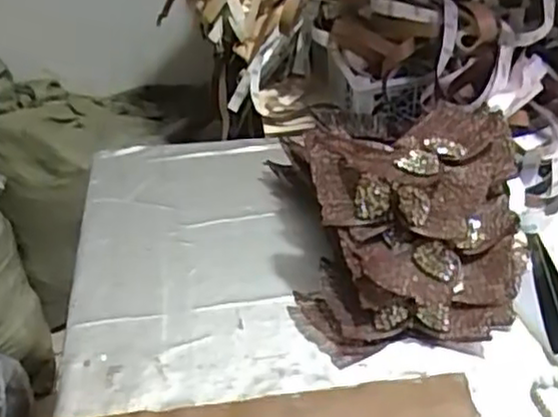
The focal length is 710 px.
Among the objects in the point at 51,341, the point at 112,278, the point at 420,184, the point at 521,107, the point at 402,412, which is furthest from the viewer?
the point at 51,341

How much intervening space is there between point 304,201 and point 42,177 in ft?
2.714

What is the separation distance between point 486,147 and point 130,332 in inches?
19.82

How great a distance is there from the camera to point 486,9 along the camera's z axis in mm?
1086

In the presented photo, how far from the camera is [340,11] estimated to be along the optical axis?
113.4 cm

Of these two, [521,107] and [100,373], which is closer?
[100,373]

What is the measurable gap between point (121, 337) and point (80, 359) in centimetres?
5.4

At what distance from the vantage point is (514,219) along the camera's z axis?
0.873m

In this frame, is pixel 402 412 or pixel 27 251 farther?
pixel 27 251

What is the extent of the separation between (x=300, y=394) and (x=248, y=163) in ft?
1.452

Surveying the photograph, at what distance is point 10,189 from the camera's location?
1.667 metres

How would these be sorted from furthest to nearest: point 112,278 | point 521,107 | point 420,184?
point 521,107 → point 112,278 → point 420,184

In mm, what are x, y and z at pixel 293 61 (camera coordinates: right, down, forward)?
(25, -262, 1262)

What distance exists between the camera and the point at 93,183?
112.7cm

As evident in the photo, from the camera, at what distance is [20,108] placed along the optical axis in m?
1.909

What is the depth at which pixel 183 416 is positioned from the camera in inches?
30.53

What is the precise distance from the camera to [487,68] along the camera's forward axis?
104.6 centimetres

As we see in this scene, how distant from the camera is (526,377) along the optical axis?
2.629ft

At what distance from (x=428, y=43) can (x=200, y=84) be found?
101.0cm

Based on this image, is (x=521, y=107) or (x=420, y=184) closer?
(x=420, y=184)

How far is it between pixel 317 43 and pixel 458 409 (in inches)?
25.80

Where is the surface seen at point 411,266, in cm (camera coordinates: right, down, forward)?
(15.9, 7.0, 85.7)

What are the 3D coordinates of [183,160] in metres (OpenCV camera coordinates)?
(-0.153, -0.077, 1.137)
